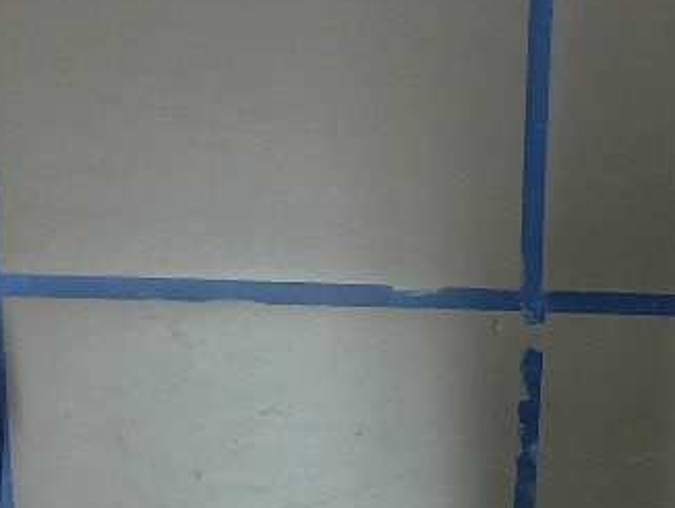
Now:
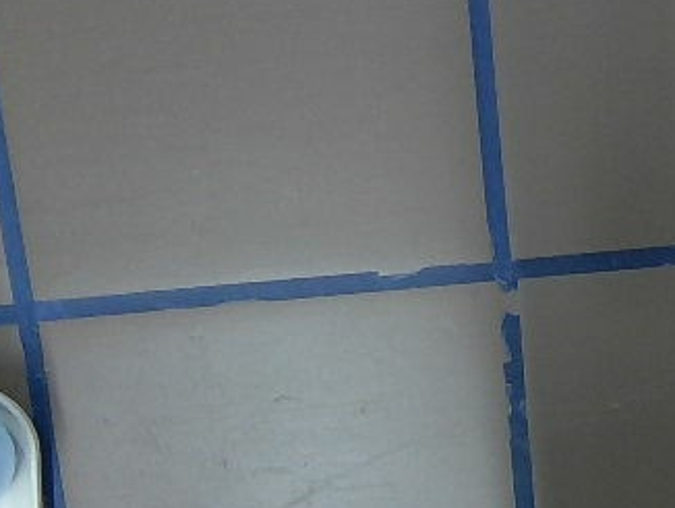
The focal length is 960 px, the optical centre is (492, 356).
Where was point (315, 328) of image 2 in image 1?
[315, 339]
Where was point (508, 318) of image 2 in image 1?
[530, 353]
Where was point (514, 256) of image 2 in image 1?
[545, 286]
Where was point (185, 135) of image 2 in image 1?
[192, 107]
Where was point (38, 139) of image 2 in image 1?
[22, 91]
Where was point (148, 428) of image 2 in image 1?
[115, 427]
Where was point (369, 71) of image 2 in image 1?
[410, 61]
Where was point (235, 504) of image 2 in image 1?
out of view
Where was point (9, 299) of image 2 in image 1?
out of view
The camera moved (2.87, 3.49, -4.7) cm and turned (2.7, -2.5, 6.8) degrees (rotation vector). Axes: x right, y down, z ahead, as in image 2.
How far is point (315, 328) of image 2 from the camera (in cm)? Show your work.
In image 1: (315, 339)
Lens distortion: small
With the camera's turn undone = (315, 339) rotated by (-2.7, 2.5, -6.8) degrees = (360, 403)
Shift in y = 403 − 328 = 75 px
Pixels from centre = 403 − 356 = 47 px
Depth = (focal length × move down − pixels from centre × move ahead) / shift = (960 × 3.49 − 47 × (-4.7)) / 75 = (3350.4 − (-220.9)) / 75 = 3571.3 / 75 = 47.6 cm
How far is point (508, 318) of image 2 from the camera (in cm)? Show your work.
In image 1: (530, 353)
Lens distortion: small
With the camera's turn undone = (530, 353) rotated by (-2.7, 2.5, -6.8) degrees = (574, 391)
Shift in y = 391 − 318 = 73 px
Pixels from centre = 391 − 356 = 35 px
Depth = (focal length × move down − pixels from centre × move ahead) / shift = (960 × 3.49 − 35 × (-4.7)) / 73 = (3350.4 − (-164.5)) / 73 = 3514.9 / 73 = 48.1 cm
